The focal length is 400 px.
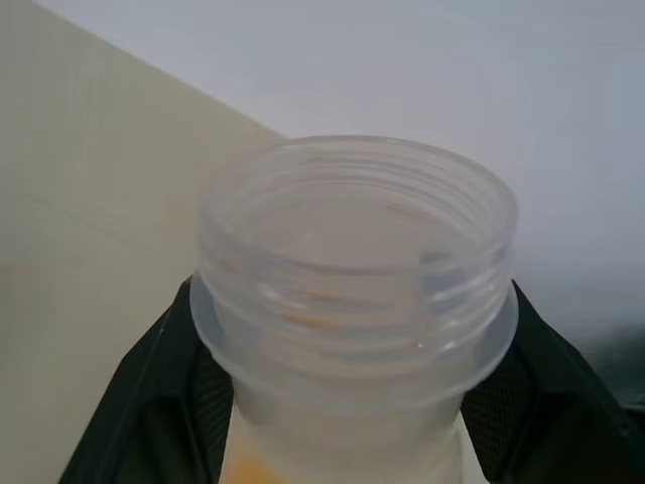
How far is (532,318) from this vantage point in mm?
74

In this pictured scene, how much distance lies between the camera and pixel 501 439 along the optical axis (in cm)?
6.8

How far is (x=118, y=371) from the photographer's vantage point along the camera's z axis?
0.067 m

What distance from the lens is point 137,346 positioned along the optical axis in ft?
0.232

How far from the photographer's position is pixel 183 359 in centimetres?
6.2

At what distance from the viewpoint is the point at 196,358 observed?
0.061 meters

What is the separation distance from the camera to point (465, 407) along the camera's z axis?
0.073 meters

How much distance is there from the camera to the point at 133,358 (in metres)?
0.068

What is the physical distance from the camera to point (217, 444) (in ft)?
0.225
